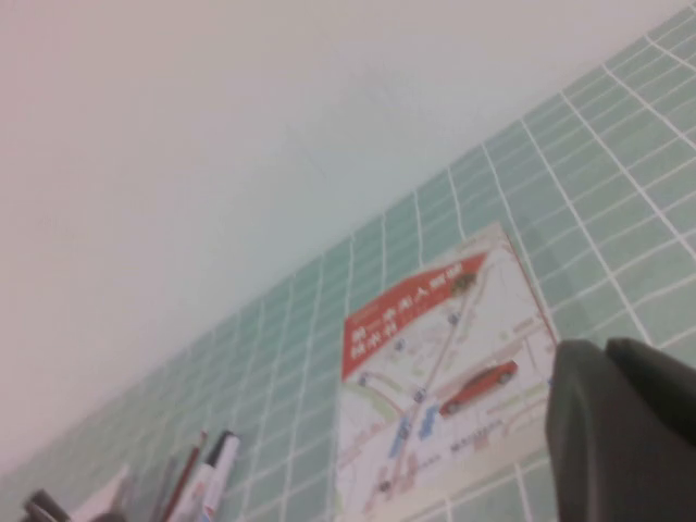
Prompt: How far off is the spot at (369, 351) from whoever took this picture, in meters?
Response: 0.532 m or so.

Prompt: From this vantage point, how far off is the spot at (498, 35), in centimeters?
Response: I'd say 64.6 cm.

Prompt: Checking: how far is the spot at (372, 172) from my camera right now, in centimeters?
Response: The camera is 72.9 cm from the spot at (372, 172).

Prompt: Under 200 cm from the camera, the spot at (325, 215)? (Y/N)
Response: Y

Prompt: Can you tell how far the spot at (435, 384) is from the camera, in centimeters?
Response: Looks like 44.5 cm.

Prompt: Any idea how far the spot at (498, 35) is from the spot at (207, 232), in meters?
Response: They're about 0.386 m apart.

